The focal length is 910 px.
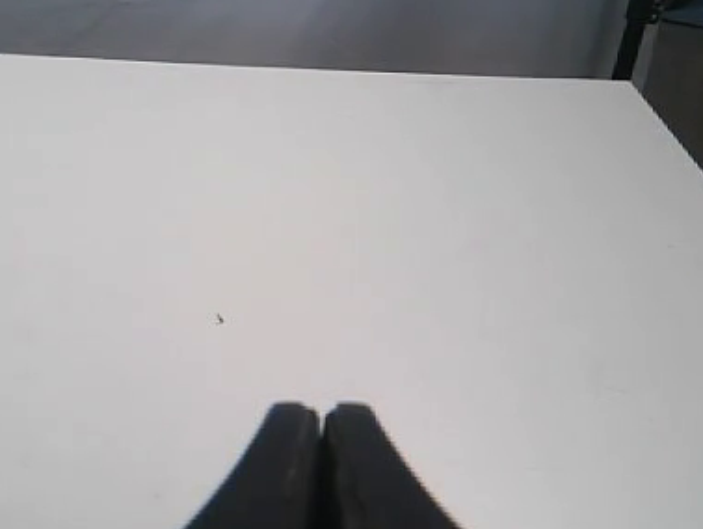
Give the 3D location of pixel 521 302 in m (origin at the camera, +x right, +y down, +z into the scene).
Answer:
(0.084, 0.019, 0.461)

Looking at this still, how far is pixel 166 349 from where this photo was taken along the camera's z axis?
0.403m

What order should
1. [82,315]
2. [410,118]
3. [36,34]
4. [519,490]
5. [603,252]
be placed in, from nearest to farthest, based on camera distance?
1. [519,490]
2. [82,315]
3. [603,252]
4. [410,118]
5. [36,34]

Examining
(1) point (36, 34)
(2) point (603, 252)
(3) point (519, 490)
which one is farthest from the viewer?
(1) point (36, 34)

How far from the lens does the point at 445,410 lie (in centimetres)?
39.0

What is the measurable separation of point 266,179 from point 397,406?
0.646 ft

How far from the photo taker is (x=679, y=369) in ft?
1.409

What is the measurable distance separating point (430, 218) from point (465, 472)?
18.7 cm

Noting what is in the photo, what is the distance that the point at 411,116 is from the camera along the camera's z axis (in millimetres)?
627

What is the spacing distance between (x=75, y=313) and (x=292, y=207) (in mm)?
146

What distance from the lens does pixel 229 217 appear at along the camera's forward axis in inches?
19.61

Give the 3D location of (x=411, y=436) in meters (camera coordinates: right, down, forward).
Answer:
(0.024, 0.070, 0.375)

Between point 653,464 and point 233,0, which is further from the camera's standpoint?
point 233,0

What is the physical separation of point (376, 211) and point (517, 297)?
100mm

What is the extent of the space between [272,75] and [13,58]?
0.603ft

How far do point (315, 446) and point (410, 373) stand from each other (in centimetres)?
30.7

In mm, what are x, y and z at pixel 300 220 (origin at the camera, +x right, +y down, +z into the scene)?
(-28, -24, 502)

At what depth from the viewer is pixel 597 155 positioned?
602 mm

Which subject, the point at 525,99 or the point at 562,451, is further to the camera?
the point at 525,99

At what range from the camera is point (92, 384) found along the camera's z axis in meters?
0.379

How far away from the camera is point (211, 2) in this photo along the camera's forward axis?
1080 millimetres

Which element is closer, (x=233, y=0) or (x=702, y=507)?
(x=702, y=507)

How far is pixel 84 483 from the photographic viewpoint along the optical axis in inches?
13.23
